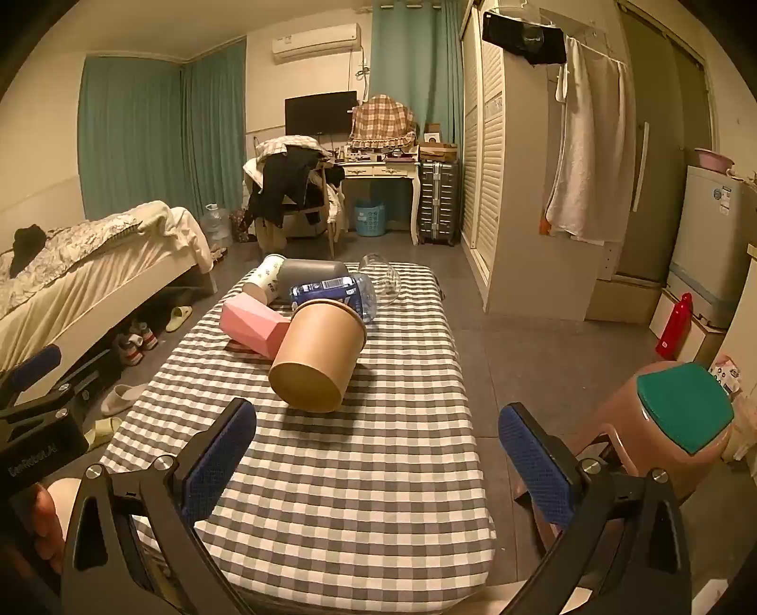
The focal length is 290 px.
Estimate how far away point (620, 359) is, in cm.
106.4
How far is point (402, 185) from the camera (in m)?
2.44
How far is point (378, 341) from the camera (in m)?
0.38
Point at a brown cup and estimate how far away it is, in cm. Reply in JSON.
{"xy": [313, 364], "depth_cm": 24.1}
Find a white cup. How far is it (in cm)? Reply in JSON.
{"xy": [261, 287], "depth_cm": 42.9}
